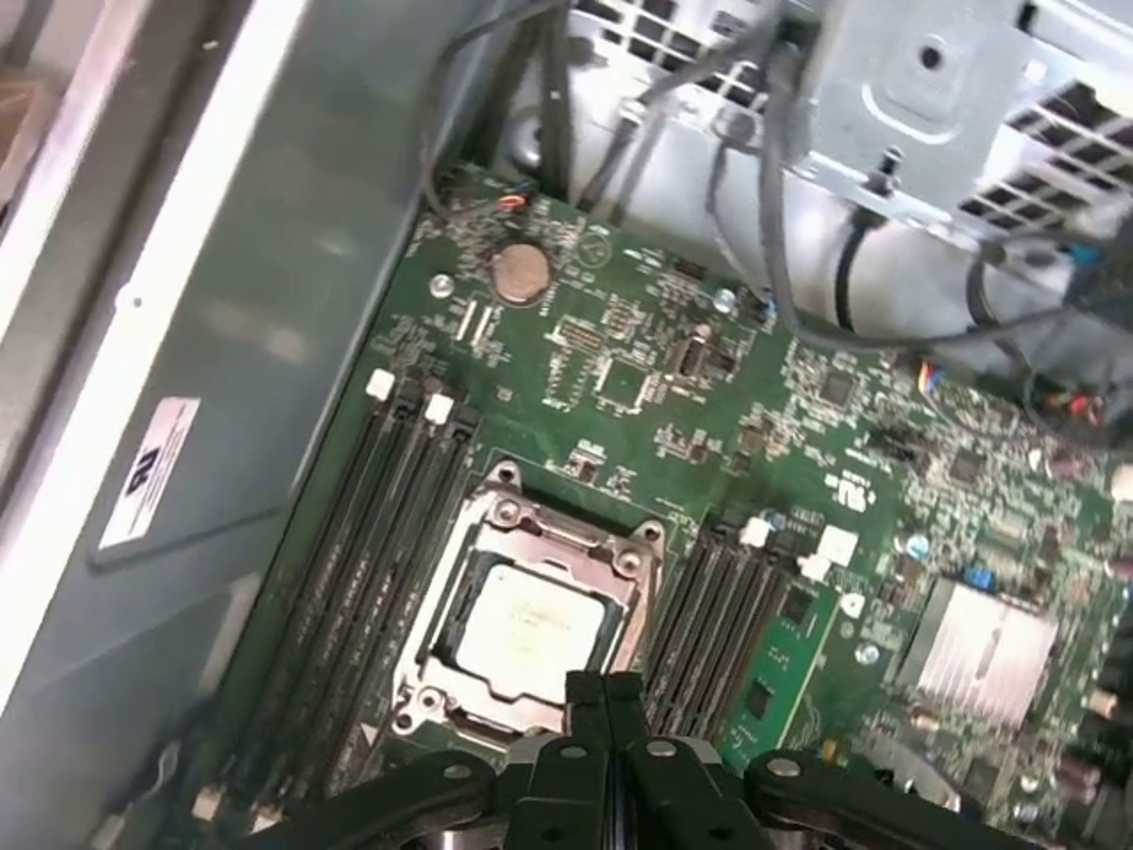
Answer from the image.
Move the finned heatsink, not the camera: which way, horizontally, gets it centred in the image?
left
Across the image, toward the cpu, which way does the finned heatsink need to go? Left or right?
left
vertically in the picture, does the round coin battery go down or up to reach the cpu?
down
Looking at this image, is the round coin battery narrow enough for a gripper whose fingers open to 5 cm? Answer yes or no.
yes
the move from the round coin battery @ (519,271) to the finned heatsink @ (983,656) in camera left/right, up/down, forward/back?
16.7 cm right / 13.6 cm down / 1.0 cm forward
